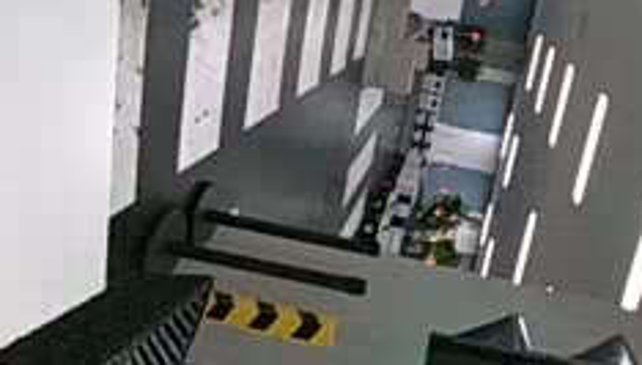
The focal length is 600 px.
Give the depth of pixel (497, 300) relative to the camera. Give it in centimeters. 293.8
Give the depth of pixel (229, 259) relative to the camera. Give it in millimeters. 2579
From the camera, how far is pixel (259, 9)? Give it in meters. 3.127
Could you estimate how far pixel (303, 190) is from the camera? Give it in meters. 5.122
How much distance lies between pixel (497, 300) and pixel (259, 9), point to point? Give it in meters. 1.927
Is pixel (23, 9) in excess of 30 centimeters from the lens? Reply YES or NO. YES
